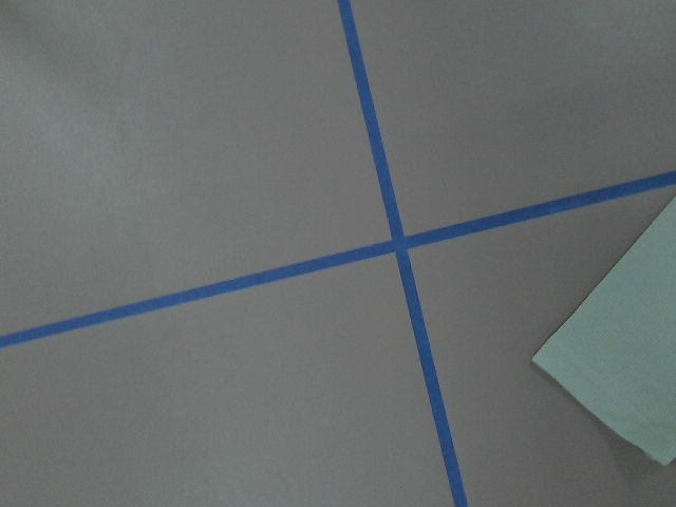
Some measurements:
Comparing the spot at pixel (111,179) and the spot at pixel (662,387), the more distant object is the spot at pixel (111,179).
Looking through the camera, the spot at pixel (49,59) is about 44.1 cm away.
The spot at pixel (184,451) has a depth from the camera of 40.5 cm.
As the crow flies, the spot at pixel (662,387) to the spot at pixel (184,451) is 37.3 cm.
